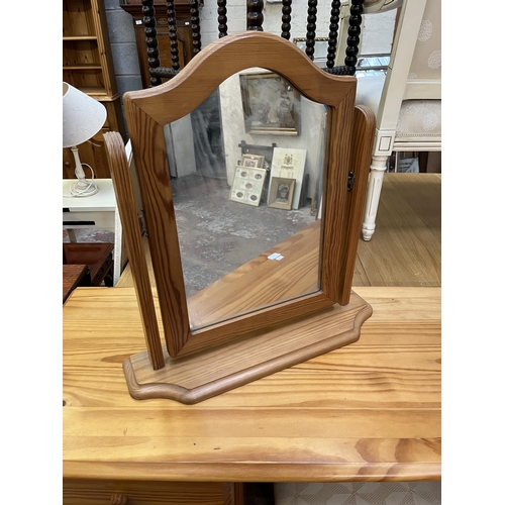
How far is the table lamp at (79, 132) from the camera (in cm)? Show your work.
Opposite edges: (84, 92), (84, 196)
Actual size ≈ 33.1 cm
Size in pixels = 196 - 92 = 104 px
Focal length ≈ 390 px
Distance from the camera = focal length · actual size / size in pixels = 390 · 33.1 / 104 = 124.1 cm
